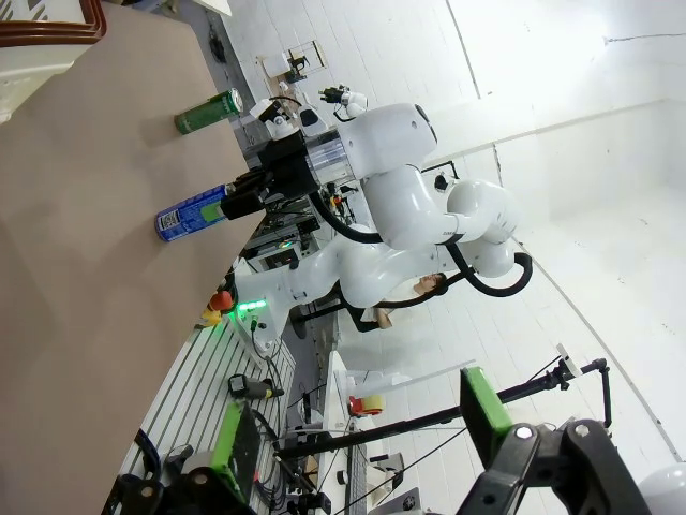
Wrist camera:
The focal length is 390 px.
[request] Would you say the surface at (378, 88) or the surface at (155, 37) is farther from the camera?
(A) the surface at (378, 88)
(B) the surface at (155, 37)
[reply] (A)
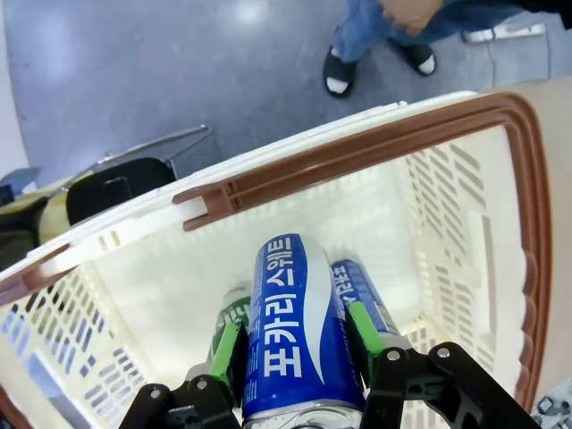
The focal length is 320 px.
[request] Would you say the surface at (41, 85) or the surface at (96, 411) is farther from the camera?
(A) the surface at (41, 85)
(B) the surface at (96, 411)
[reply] (A)
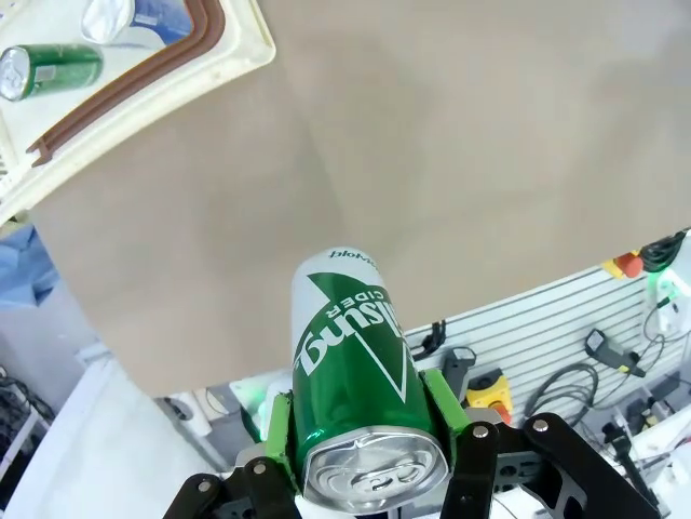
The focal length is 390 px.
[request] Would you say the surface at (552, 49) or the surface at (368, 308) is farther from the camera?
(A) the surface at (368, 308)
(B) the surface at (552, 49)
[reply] (B)
